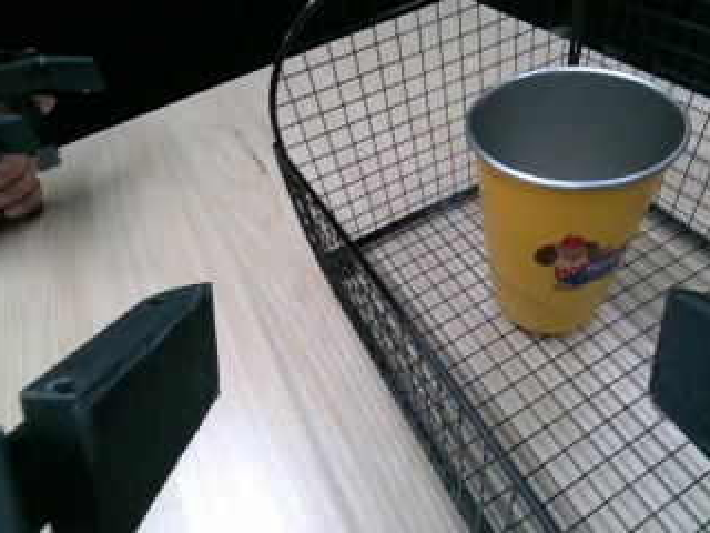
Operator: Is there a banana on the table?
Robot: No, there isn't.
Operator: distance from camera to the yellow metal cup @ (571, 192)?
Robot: In this image, the depth of the yellow metal cup @ (571, 192) is roughly 168 mm.
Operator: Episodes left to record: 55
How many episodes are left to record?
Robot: 55 episodes
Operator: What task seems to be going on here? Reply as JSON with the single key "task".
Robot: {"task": "moving a cup into or out of a wire basket"}
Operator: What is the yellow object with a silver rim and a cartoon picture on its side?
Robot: A metal cup
